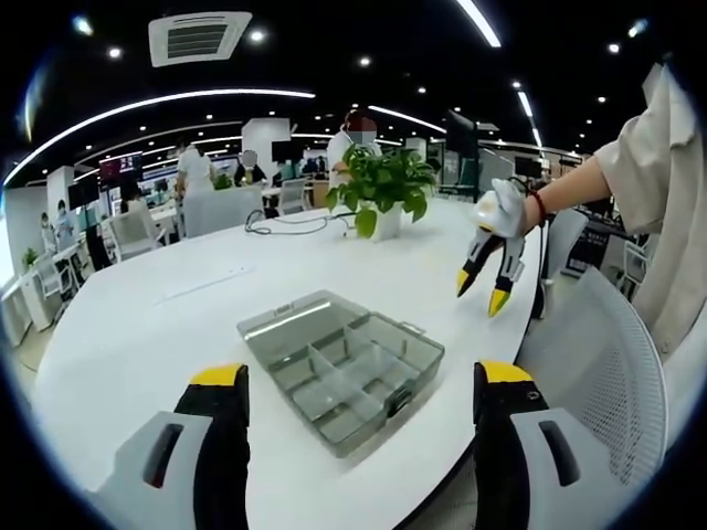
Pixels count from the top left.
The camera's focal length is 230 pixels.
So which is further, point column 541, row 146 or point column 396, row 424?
point column 541, row 146

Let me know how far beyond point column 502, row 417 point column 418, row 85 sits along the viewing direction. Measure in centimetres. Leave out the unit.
355.2

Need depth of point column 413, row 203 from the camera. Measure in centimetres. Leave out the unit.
68.3

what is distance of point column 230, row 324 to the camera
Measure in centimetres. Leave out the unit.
34.4

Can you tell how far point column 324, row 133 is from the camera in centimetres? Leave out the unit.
537.3

